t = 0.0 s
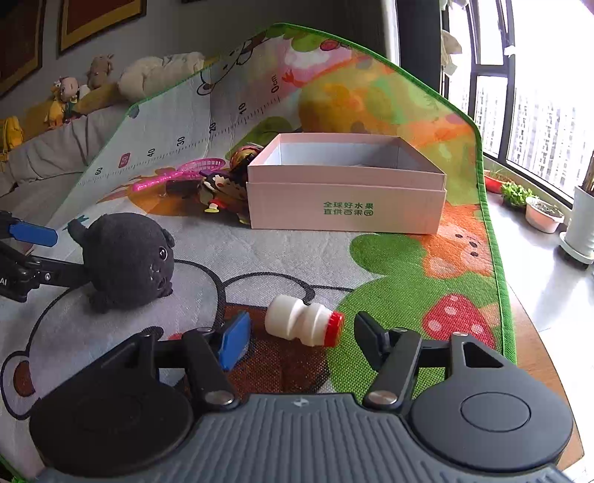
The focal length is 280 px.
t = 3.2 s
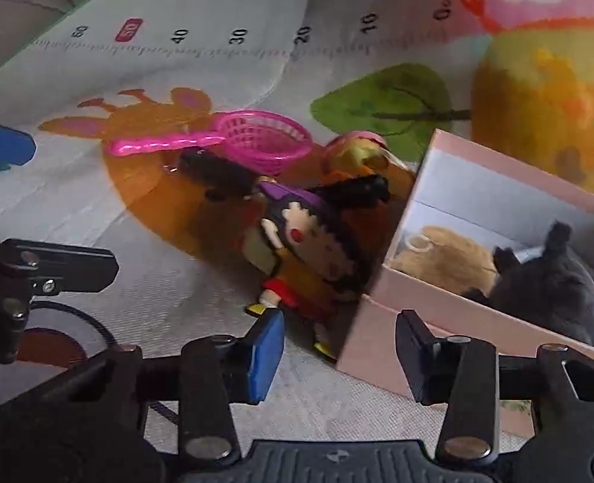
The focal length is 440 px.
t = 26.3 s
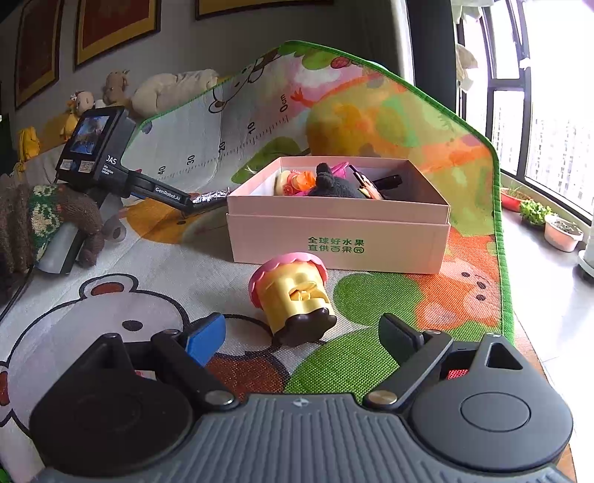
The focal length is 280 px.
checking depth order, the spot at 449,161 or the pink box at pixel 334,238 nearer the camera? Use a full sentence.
Of the spot at 449,161 and the pink box at pixel 334,238, the shallower in depth is the pink box at pixel 334,238.
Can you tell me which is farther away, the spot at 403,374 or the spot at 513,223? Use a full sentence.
For the spot at 403,374 versus the spot at 513,223, the deeper object is the spot at 513,223.
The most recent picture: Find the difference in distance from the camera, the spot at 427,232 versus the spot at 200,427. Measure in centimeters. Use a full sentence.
From the camera, the spot at 427,232 is more distant than the spot at 200,427 by 17.2 cm.
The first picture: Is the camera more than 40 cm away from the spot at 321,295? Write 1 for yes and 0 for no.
0
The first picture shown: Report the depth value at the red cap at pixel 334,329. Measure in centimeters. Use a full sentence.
The distance from the camera to the red cap at pixel 334,329 comes out to 13.2 cm.
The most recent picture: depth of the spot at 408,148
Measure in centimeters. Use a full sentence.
Measured from the camera, the spot at 408,148 is 42.5 cm away.
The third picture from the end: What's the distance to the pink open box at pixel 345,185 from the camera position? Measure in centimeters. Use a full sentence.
The distance from the camera to the pink open box at pixel 345,185 comes out to 24.9 cm.
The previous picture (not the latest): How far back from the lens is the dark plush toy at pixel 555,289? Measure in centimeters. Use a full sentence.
In camera coordinates, the dark plush toy at pixel 555,289 has a depth of 17.2 cm.
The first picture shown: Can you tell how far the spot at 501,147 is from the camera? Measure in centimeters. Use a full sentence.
The picture puts the spot at 501,147 at a depth of 216.2 cm.
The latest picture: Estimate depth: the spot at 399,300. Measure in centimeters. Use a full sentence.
The estimated depth of the spot at 399,300 from the camera is 21.2 cm.
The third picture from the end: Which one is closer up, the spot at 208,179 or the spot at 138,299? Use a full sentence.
Of the spot at 208,179 and the spot at 138,299, the one in front from the camera's view is the spot at 138,299.
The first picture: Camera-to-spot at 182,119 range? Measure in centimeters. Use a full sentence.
The depth of the spot at 182,119 is 68.2 cm.
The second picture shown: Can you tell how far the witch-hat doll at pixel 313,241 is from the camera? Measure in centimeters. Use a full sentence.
Measured from the camera, the witch-hat doll at pixel 313,241 is 24.0 cm away.
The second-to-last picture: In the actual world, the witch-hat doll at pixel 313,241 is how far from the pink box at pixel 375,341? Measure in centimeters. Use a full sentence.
The direct distance between the witch-hat doll at pixel 313,241 and the pink box at pixel 375,341 works out to 7.3 cm.
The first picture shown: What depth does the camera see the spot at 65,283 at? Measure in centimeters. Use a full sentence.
Seen from the camera, the spot at 65,283 lies at a depth of 14.3 cm.
